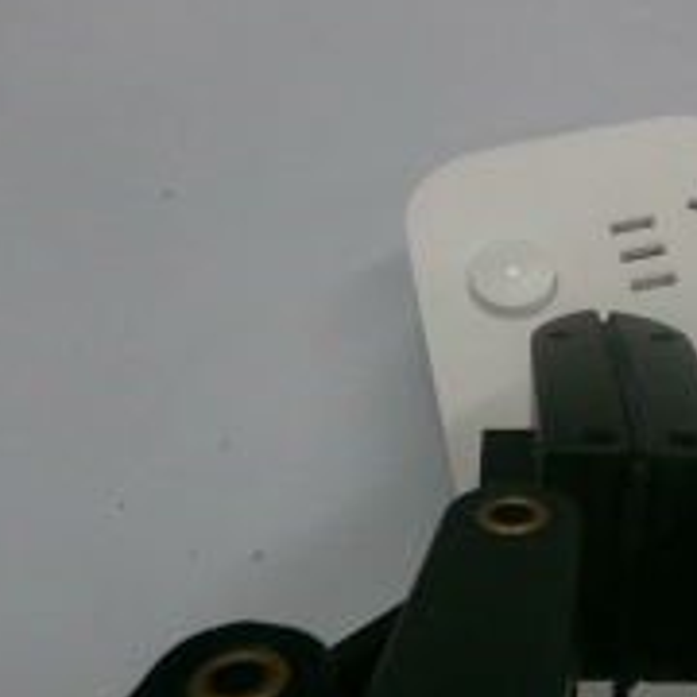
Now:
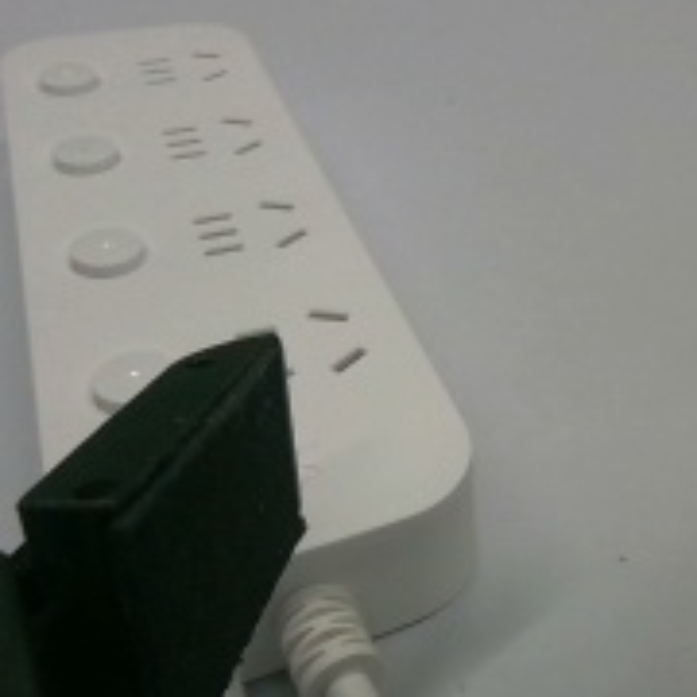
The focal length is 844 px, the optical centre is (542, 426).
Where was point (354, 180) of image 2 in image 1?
out of view
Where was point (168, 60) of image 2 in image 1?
[651, 217]
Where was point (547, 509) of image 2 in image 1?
out of view
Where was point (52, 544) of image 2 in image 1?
on the gripper
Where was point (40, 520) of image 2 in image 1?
on the gripper
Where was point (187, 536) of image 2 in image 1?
on the gripper
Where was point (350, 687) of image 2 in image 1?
out of view
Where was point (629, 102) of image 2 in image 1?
out of view
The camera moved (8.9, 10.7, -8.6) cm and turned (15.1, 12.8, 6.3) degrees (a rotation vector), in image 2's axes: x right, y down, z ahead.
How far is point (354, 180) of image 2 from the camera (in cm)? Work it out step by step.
Same point in image 1: out of view, so can't triangulate
Depth ≈ 26.1 cm
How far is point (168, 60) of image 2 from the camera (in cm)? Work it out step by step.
Same point in image 1: (651, 217)
Lens distortion: small
Without the rotation = (651, 217) rotated by (-15.1, -12.8, -6.3) degrees = (450, 444)
Disparity in y = 444 - 60 = 384 px
Pixels from centre = 444 - 426 = 18 px
Depth = (focal length × move down - pixels from centre × move ahead) / disparity = (844 × 10.7 - 18 × (-8.6)) / 384 = (9030.8 - (-154.8)) / 384 = 9185.6 / 384 = 23.9 cm
